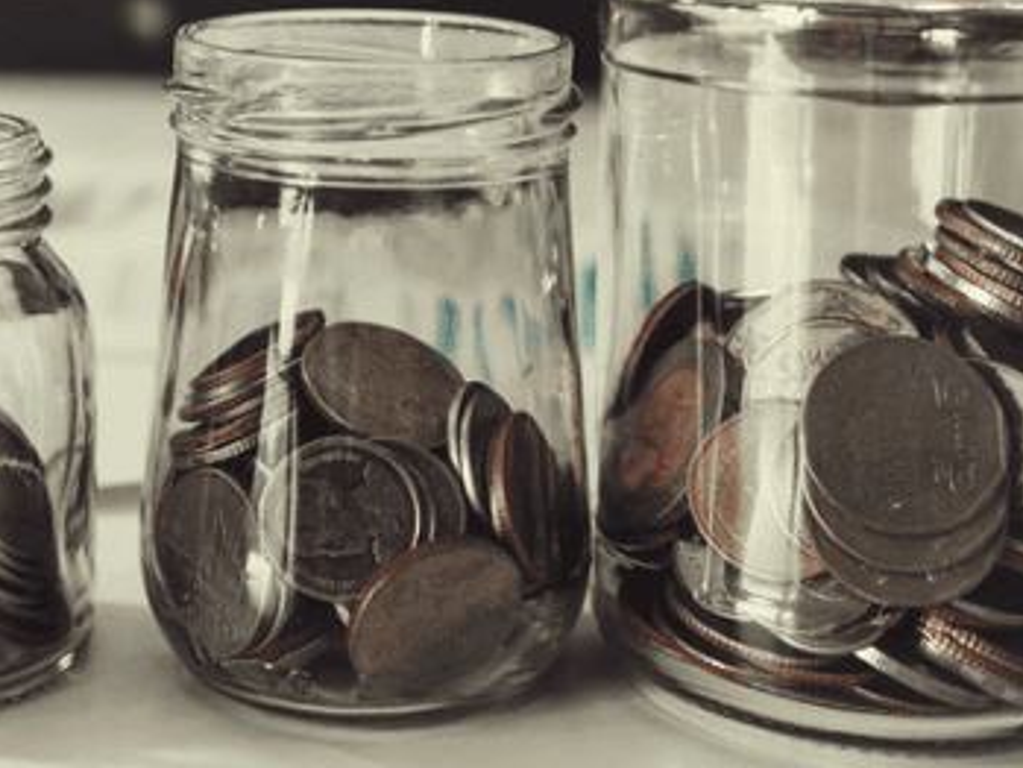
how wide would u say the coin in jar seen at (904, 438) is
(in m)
0.024

